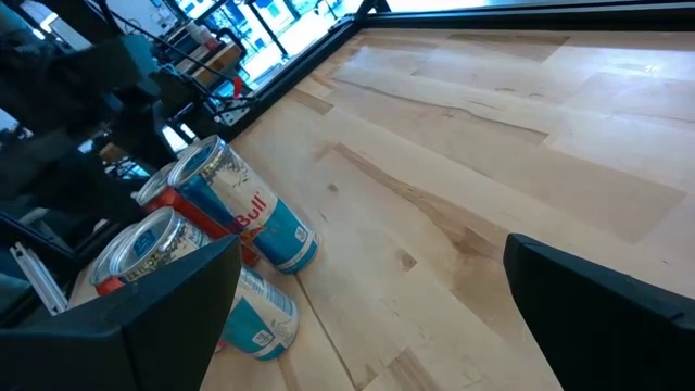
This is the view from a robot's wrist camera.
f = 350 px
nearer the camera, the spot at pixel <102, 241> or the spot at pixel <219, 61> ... The spot at pixel <102, 241>.
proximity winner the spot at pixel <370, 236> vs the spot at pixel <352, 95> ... The spot at pixel <370, 236>.
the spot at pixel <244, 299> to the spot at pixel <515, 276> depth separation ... 5.8 inches.
